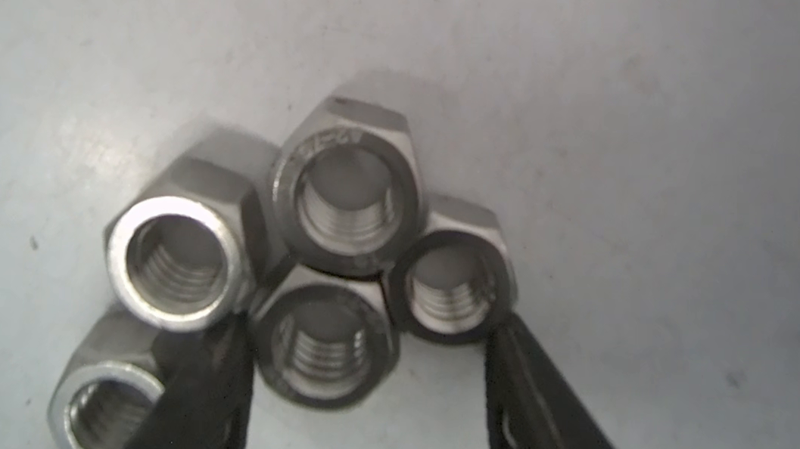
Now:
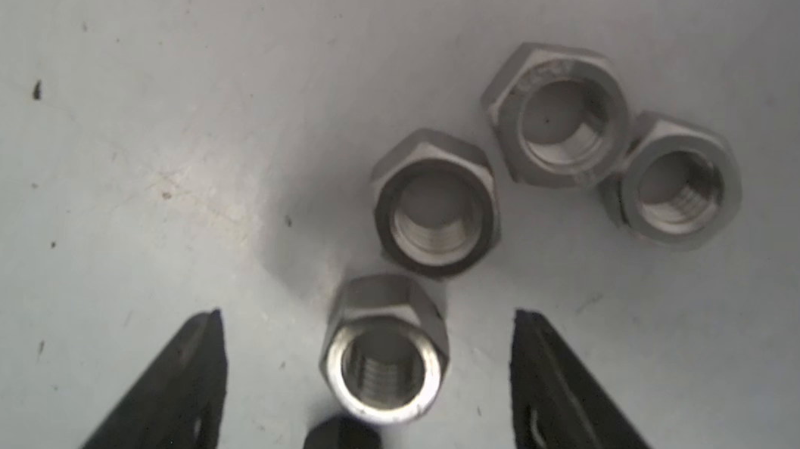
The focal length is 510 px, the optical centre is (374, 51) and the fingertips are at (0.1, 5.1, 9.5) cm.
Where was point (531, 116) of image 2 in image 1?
[315, 174]
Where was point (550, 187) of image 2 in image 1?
[319, 258]
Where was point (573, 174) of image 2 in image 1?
[353, 255]
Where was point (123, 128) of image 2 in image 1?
out of view
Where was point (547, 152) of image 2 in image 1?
[329, 219]
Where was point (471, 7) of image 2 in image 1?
[246, 24]
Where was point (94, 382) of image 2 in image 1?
out of view
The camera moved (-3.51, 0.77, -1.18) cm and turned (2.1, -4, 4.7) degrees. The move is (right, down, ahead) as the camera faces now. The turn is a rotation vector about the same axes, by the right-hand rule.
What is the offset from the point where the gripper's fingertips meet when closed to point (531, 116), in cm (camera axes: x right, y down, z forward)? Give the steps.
Match in image 1: (315, 174)
Lens distortion: small
Corrected for the turn = (315, 174) rotated by (-2.1, 4, -4.7) degrees = (361, 196)
Shift in x = 361 − 531 = -170 px
Pixels from centre = 361 − 374 = -13 px
Depth = (focal length × move right − pixels from centre × move ahead) / shift = (510 × (-3.51) − (-13) × (-1.18)) / (-170) = (-1790.1 − 15.34) / (-170) = -1805.44 / (-170) = 10.6 cm
Right of the camera = (x − centre x) × depth / focal length = (531 − 374) × 10.6 / 510 = 3.3 cm
Down from the camera = (y − centre y) × depth / focal length = (116 − 51) × 10.6 / 510 = 1.4 cm
From the fingertips = (right, down, depth) − fingertips = (3.3, 1.4, 10.6) − (0.1, 5.1, 9.5) = (3.2, -3.7, 1.1) cm
Would the fingertips close on that exact spot? no
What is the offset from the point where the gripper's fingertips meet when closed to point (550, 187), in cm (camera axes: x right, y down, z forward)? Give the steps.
Match in image 1: (319, 258)
Lens distortion: small
Corrected for the turn = (319, 258) rotated by (-2.1, 4, -4.7) degrees = (372, 282)
Shift in x = 372 − 550 = -178 px
Pixels from centre = 372 − 374 = -2 px
Depth = (focal length × move right − pixels from centre × move ahead) / shift = (510 × (-3.51) − (-2) × (-1.18)) / (-178) = (-1790.1 − 2.36) / (-178) = -1792.46 / (-178) = 10.1 cm
Right of the camera ≈ 3.5 cm
Down from the camera ≈ 2.5 cm
From the fingertips = (right, down, depth) − fingertips = (3.5, 2.5, 10.1) − (0.1, 5.1, 9.5) = (3.4, -2.6, 0.6) cm
Would the fingertips close on that exact spot? no
